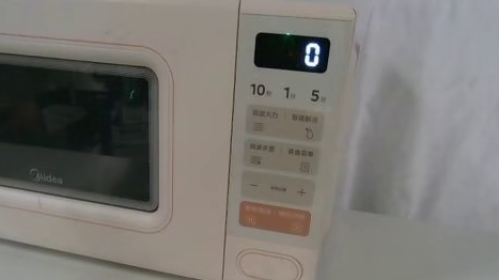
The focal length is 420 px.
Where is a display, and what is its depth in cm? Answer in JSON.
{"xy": [291, 52], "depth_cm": 29.8}
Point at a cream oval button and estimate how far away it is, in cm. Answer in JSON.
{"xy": [267, 266], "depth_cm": 36.5}
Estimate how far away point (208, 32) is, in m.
0.307
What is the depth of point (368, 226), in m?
0.555
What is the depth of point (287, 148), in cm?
32.4
